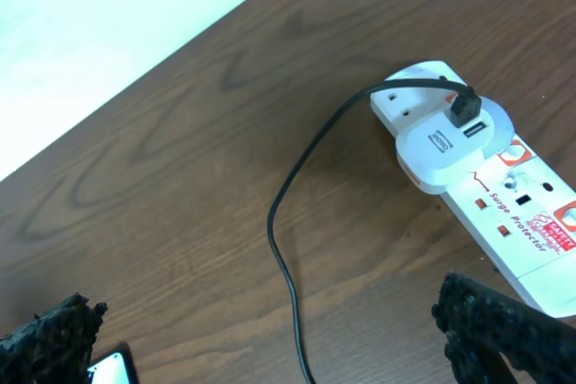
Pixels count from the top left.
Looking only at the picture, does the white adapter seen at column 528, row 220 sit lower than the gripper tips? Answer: No
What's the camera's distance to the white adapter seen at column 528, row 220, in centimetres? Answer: 22.9cm
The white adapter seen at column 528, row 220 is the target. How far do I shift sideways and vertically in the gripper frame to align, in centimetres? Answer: Right 18.4cm / down 4.2cm
